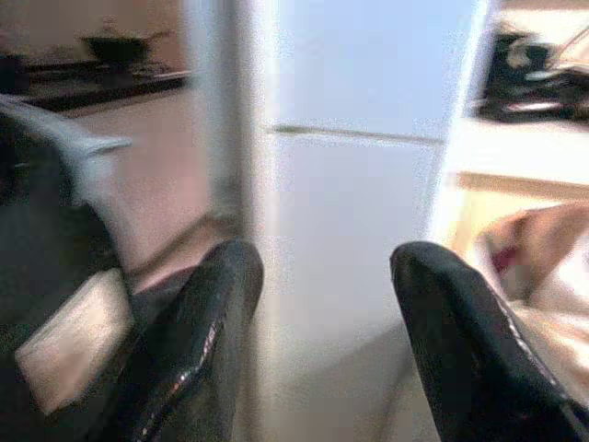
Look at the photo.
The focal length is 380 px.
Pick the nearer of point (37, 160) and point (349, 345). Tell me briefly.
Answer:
Point (37, 160) and point (349, 345) differ in depth, and the closer of them is point (37, 160).
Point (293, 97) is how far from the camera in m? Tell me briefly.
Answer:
From where the picture was taken, point (293, 97) is about 0.255 metres away.
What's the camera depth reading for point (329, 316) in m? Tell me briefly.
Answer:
Point (329, 316) appears at a camera distance of 0.339 metres.
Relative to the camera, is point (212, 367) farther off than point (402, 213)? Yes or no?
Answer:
No.
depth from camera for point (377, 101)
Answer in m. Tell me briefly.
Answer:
From where the picture was taken, point (377, 101) is about 0.245 metres away.
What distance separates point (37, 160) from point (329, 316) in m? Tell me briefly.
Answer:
The Euclidean distance from point (37, 160) to point (329, 316) measures 0.251 metres.
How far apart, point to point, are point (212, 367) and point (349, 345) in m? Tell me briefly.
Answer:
The 3D distance between point (212, 367) and point (349, 345) comes to 0.310 metres.
